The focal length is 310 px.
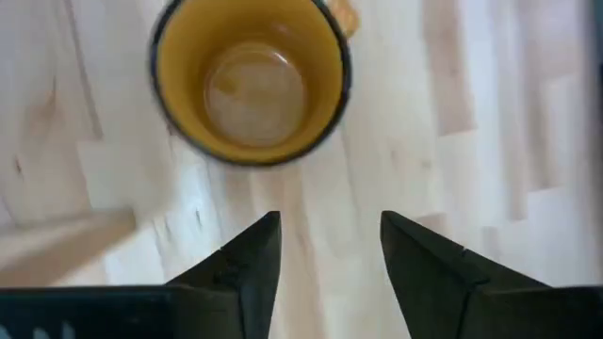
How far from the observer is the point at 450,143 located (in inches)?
11.74

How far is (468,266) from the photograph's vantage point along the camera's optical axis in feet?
0.214

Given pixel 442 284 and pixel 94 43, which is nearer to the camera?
pixel 442 284

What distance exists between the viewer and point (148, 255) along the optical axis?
0.261m

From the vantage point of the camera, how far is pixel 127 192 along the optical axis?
0.256 m

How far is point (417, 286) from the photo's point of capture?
0.260ft

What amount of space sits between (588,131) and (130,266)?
47.3 cm

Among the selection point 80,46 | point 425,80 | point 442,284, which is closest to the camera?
point 442,284

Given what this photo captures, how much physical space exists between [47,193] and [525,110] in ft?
1.469

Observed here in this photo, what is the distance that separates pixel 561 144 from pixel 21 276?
1.701 feet

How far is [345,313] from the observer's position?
0.964 feet

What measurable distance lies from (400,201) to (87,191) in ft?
0.908

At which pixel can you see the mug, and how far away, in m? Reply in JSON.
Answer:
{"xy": [251, 80], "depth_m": 0.265}

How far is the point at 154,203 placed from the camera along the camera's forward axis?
0.851 ft

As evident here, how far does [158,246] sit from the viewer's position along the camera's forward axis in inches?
10.33

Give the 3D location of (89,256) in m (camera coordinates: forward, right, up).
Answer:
(0.254, -0.181, -0.071)

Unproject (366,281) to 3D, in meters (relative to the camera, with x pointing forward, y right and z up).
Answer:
(0.294, 0.059, -0.105)

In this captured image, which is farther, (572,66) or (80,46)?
(572,66)
